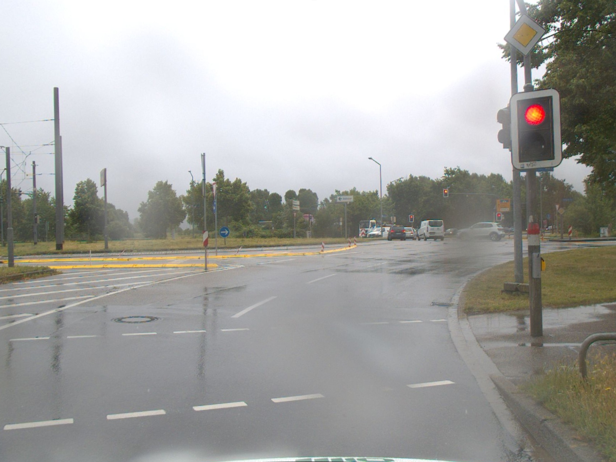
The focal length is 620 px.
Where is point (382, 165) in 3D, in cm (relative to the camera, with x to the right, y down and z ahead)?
(543, -452, 4516)

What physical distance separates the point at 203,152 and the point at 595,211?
57.4 meters

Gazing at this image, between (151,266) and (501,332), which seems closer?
(501,332)

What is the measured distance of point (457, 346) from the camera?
26.6 feet

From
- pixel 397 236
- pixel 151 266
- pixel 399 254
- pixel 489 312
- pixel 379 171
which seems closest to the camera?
pixel 489 312

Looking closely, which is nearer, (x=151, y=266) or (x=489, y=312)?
(x=489, y=312)

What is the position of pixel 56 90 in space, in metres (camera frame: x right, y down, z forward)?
(-13.92, -7.41, 34.39)

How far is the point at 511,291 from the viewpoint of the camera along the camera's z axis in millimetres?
12541

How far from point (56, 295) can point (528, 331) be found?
9725 mm

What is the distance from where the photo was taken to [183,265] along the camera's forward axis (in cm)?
2173

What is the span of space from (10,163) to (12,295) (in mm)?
6706

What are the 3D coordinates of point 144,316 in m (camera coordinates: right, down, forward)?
(-2.68, 1.33, 10.21)

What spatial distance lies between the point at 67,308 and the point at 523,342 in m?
7.87

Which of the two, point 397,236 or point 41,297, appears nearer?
point 41,297

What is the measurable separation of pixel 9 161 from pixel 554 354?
54.4 ft

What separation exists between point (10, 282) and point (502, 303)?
12.3 m

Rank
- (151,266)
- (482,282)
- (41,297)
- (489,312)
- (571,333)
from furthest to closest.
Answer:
(151,266)
(482,282)
(41,297)
(489,312)
(571,333)

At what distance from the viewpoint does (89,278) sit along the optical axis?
1771 centimetres

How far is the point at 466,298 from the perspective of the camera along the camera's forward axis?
11697mm

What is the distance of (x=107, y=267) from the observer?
2154 cm

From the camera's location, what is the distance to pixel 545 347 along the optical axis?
786 centimetres

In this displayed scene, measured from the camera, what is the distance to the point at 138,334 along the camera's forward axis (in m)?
8.64

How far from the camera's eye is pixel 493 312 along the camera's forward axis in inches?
422
